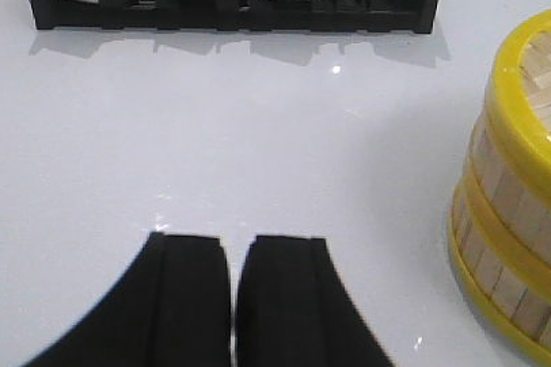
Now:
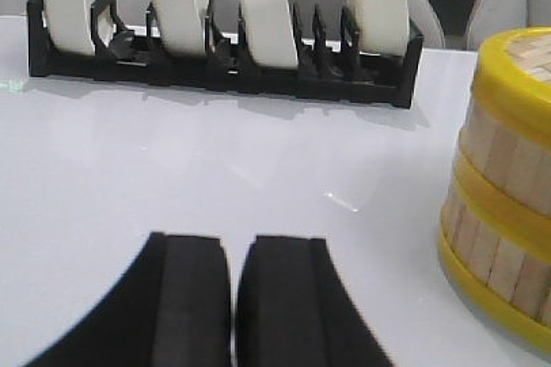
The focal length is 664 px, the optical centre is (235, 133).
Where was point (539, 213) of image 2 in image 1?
[541, 259]
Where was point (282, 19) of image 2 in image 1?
out of view
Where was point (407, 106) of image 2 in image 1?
[429, 31]
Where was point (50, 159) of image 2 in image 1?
[69, 149]
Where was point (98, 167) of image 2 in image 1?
[116, 155]
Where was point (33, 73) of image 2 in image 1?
[39, 26]
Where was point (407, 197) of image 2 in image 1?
[421, 166]
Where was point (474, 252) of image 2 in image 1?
[479, 267]
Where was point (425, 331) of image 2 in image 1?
[429, 344]
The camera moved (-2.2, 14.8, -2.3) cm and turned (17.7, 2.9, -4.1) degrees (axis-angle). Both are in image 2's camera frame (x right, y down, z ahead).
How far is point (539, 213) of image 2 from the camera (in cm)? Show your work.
Match in image 1: (541, 259)
Lens distortion: small
Corrected for the turn = (541, 259) rotated by (-17.7, -2.9, 4.1) degrees = (517, 511)
Shift in y = 511 - 213 = 298 px
Pixels from centre = 511 - 133 = 378 px
Depth = (focal length × move down - pixels from centre × move ahead) / shift = (664 × 14.8 - 378 × (-2.3)) / 298 = (9827.2 - (-869.4)) / 298 = 10696.6 / 298 = 35.9 cm
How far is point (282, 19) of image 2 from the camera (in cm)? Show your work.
Match in image 1: out of view, so can't triangulate
Estimated depth ≈ 66.9 cm
